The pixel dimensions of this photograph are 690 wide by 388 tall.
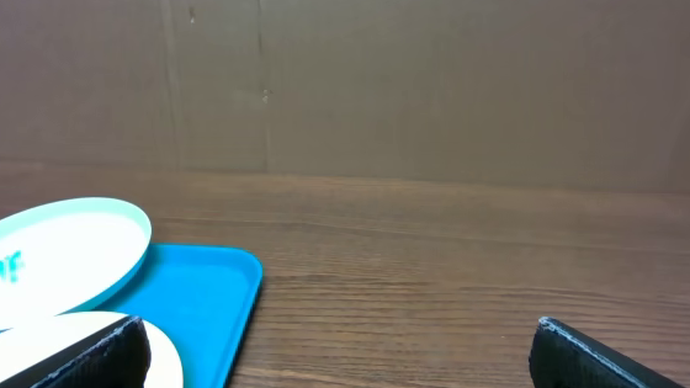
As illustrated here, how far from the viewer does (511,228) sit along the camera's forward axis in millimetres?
504

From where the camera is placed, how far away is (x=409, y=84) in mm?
574

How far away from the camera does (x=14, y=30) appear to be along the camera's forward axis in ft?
1.916

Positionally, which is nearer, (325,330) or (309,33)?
(325,330)

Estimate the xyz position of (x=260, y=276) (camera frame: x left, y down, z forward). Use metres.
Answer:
(0.080, 0.078, 0.379)

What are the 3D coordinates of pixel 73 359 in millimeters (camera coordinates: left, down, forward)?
(48, 29, 70)

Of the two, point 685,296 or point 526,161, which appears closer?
point 685,296

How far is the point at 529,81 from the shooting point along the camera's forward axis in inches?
22.06

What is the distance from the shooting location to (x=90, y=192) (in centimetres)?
56.7

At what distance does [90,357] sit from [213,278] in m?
0.333

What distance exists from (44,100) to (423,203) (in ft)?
2.018

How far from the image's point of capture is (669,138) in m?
0.577

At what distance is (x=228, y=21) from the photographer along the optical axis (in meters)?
0.558

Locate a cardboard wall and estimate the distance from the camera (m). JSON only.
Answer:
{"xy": [440, 70], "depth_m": 0.564}

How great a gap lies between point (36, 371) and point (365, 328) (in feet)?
0.986

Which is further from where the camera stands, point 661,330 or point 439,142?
point 439,142

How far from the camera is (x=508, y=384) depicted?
0.971 ft

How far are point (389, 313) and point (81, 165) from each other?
1.922ft
